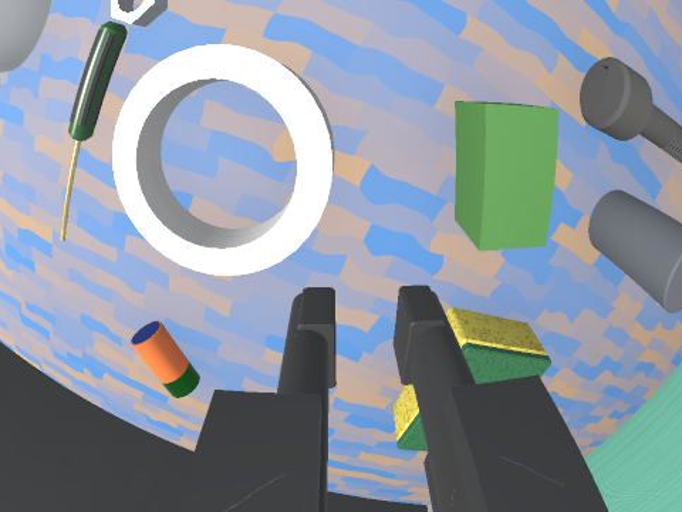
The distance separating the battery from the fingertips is 14.8 centimeters.
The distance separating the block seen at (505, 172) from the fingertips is 7.7 centimeters.
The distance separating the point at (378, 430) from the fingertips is 18.0 centimeters.
